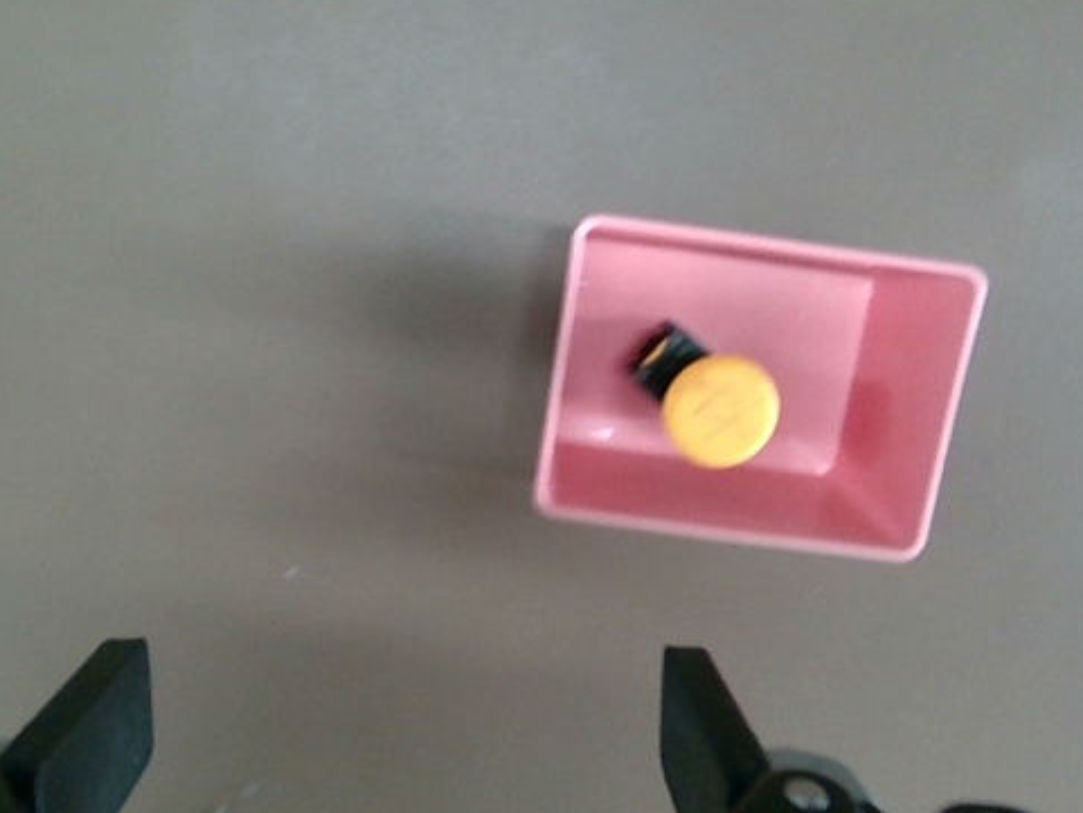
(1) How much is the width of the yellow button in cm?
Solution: 3.9
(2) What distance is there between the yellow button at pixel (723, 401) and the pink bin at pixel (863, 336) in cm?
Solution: 11.2
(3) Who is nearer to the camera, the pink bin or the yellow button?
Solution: yellow button
